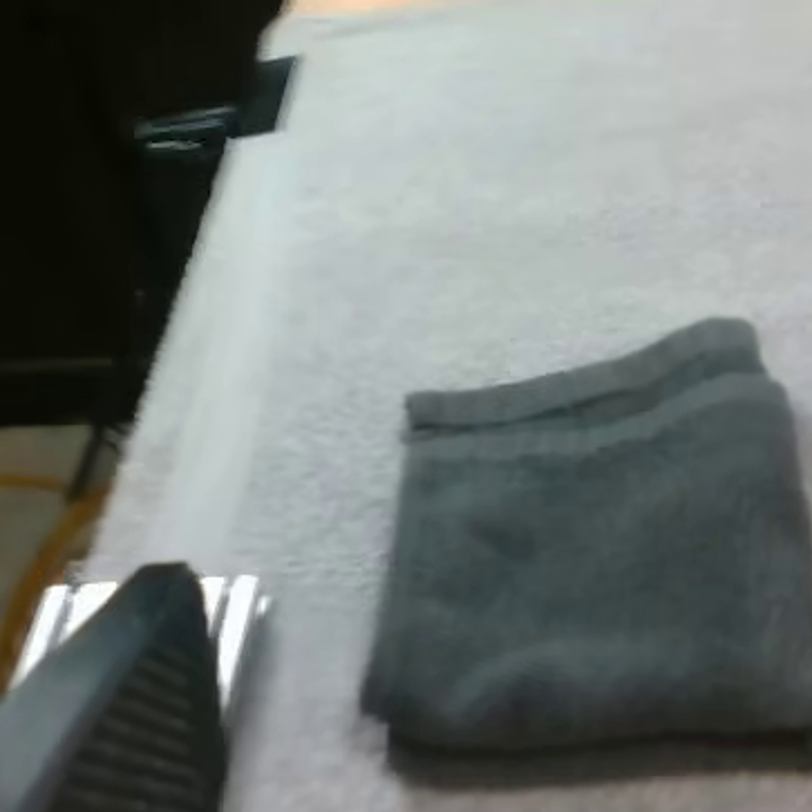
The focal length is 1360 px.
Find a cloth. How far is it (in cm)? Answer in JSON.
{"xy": [607, 571], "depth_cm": 44.2}
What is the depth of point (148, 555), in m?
0.514
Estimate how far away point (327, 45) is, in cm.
75.3
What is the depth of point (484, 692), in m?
0.422
